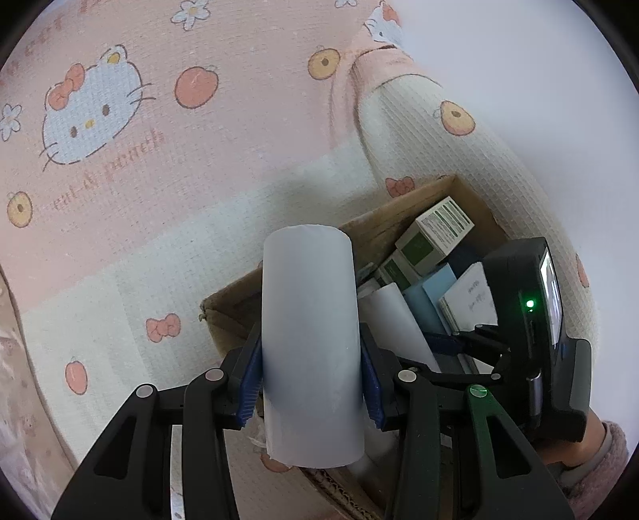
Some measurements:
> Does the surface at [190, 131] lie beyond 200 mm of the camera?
yes
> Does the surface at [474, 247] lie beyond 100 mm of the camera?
yes
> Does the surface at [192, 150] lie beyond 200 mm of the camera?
yes
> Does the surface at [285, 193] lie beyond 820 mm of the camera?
no
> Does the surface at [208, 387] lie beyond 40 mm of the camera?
yes
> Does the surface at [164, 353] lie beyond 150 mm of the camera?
yes
